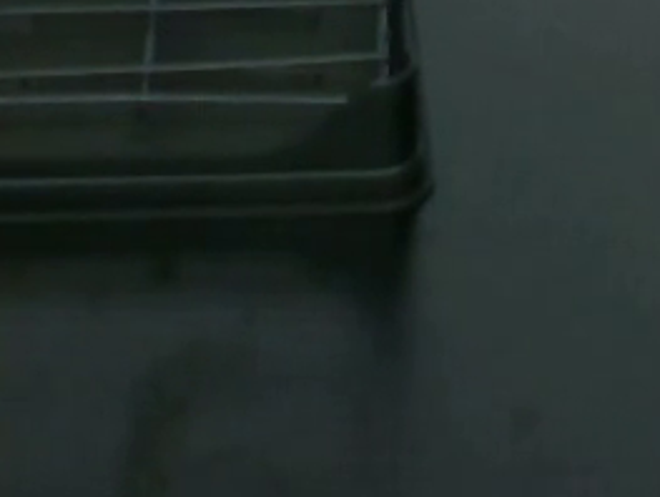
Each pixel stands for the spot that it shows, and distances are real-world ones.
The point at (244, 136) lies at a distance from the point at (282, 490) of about 4.8 inches.
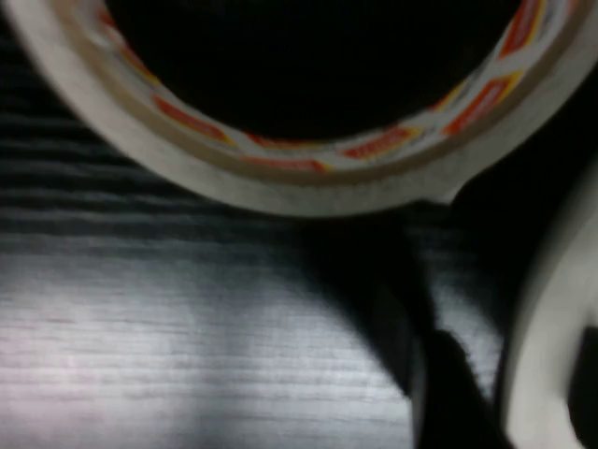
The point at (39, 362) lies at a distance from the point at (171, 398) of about 1.2 inches.
